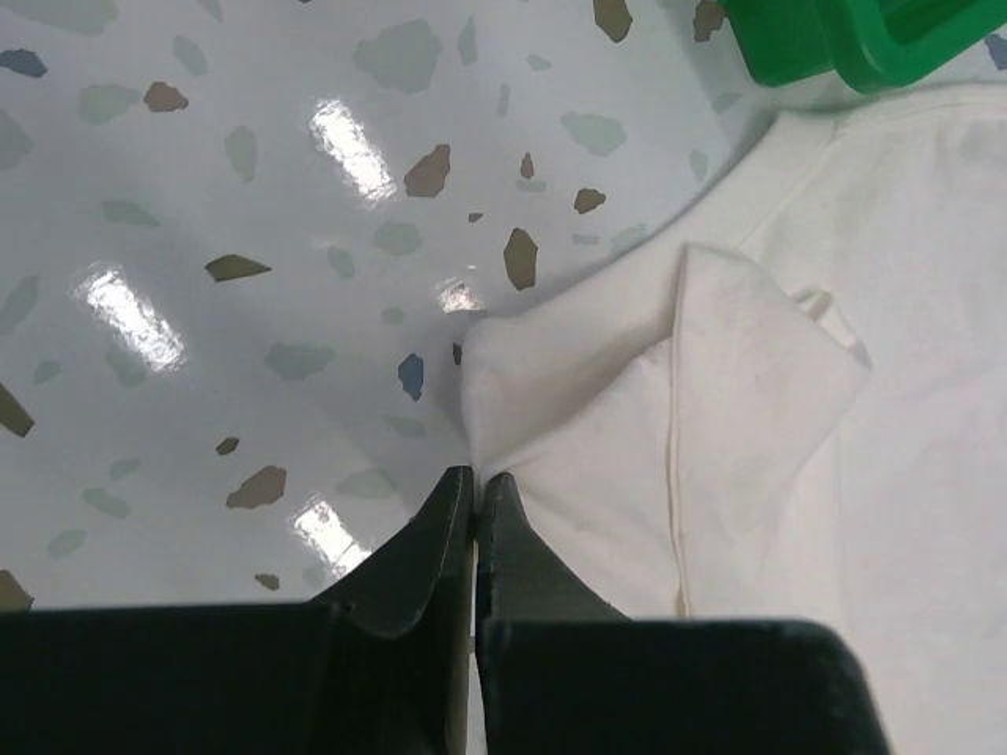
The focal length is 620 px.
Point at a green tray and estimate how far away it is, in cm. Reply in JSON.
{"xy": [883, 43], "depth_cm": 17.4}
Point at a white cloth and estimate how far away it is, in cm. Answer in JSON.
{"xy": [875, 203], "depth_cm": 25.4}
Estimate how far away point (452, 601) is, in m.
0.077
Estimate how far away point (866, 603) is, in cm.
29.3
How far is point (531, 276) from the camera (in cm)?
21.9
